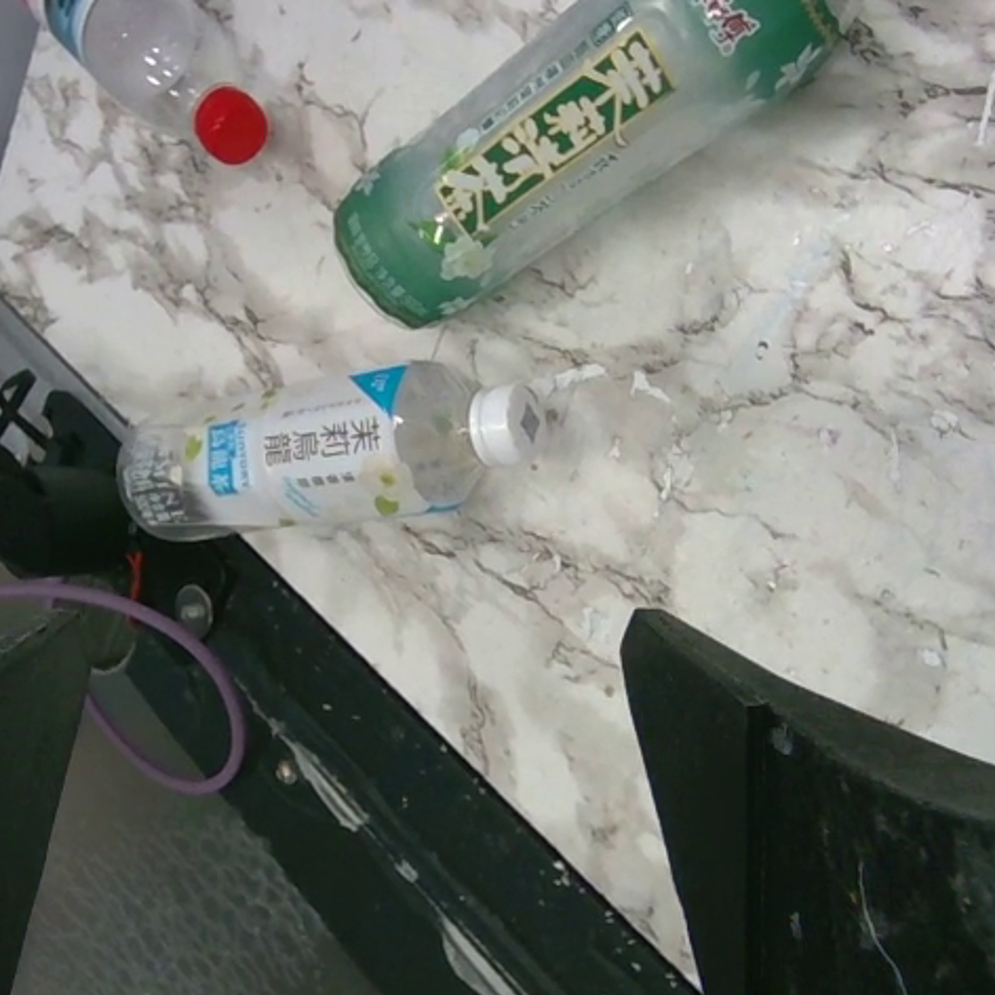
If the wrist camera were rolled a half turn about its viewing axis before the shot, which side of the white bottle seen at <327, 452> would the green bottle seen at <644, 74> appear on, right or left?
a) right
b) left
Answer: b
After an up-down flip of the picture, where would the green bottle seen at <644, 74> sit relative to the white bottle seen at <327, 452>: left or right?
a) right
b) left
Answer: a
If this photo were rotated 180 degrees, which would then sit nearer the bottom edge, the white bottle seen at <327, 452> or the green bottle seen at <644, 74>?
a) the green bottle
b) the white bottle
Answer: a
